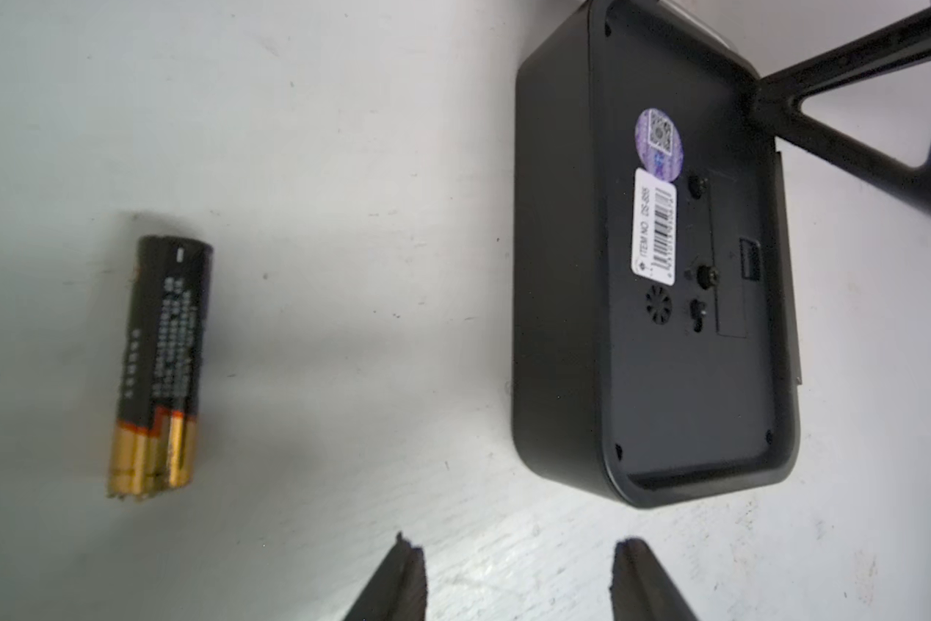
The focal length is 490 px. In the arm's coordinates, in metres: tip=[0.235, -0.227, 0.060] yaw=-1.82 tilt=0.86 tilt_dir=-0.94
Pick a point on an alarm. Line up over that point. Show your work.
Alarm: pixel (651, 274)
Spot straight below the gripper: (412, 502)
Offset right in the picture ≈ 0.059 m
Offset up in the picture ≈ 0.060 m
Picture right, in the arm's axes = (cos(yaw), sin(yaw)) = (cos(-1.82), sin(-1.82)) = (-0.247, -0.969)
Picture up, in the arm's axes = (-sin(yaw), cos(yaw)) = (0.969, -0.247)
Move = offset right × picture right + offset up × picture up = 0.059 × (-0.247, -0.969) + 0.060 × (0.969, -0.247) = (0.044, -0.072) m
New position = tip + move = (0.235, -0.227) + (0.044, -0.072) = (0.279, -0.299) m
Length of the move = √(0.044² + (-0.072)²) = 0.084 m
Already lined up (within 0.02 m)? 0.084 ≥ 0.02, so no
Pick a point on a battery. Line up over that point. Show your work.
Battery: pixel (158, 367)
Spot straight below the gripper: (412, 502)
Offset right in the picture ≈ -0.060 m
Offset up in the picture ≈ 0.034 m
Picture right, in the arm's axes = (cos(yaw), sin(yaw)) = (cos(-1.82), sin(-1.82)) = (-0.247, -0.969)
Picture up, in the arm's axes = (-sin(yaw), cos(yaw)) = (0.969, -0.247)
Move = offset right × picture right + offset up × picture up = -0.060 × (-0.247, -0.969) + 0.034 × (0.969, -0.247) = (0.048, 0.050) m
New position = tip + move = (0.235, -0.227) + (0.048, 0.050) = (0.283, -0.177) m
Length of the move = √(0.048² + 0.050²) = 0.069 m
Already lined up (within 0.02 m)? 0.069 ≥ 0.02, so no
